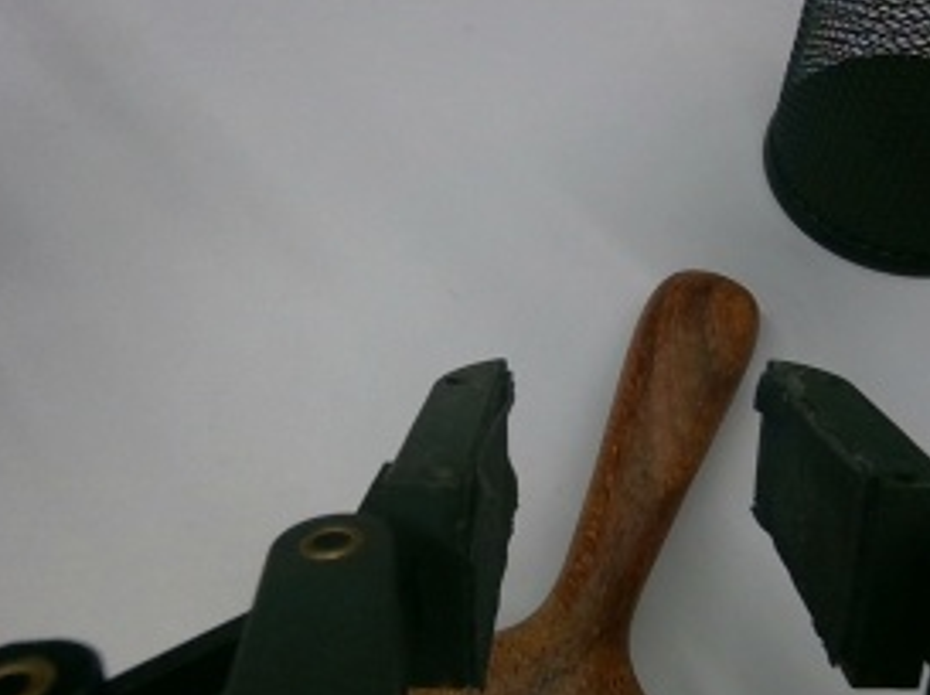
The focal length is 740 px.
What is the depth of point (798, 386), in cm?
9.3
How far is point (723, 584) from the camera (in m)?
0.173
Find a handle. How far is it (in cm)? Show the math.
Location: (693, 338)
Edges: (604, 443), (689, 479)
Span in the image = sqrt((689 - 604)^2 + (479 - 443)^2) = 92 px
Actual span ≈ 2.0 cm
Depth = focal length * actual span / span in the image = 740 * 2.0 / 92 = 16.1 cm
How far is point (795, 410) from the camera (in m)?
0.089
